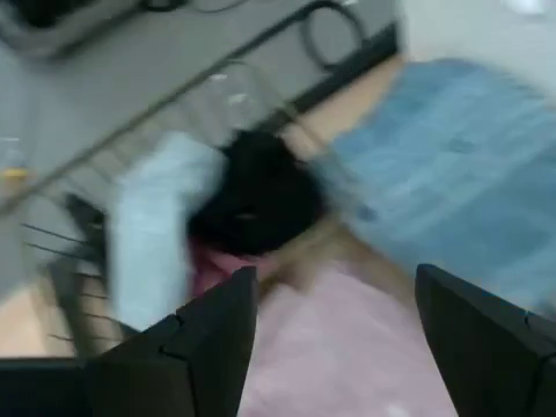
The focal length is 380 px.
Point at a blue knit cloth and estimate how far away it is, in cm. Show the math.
Pixel: (462, 161)
Opposite edges: (406, 269), (555, 112)
Size in pixels = √((555 - 406)² + (269 - 112)²) = 216 px
True size ≈ 16.8 cm
Distance from the camera = focal length × true size / size in pixels = 380 × 16.8 / 216 = 29.6 cm
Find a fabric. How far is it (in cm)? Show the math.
Pixel: (169, 184)
Opposite edges: (130, 325), (181, 134)
Size in pixels = √((181 - 130)² + (325 - 134)²) = 198 px
True size ≈ 20.1 cm
Distance from the camera = focal length × true size / size in pixels = 380 × 20.1 / 198 = 38.6 cm
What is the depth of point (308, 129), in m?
0.488
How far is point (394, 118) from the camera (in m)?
0.375
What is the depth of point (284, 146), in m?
0.380
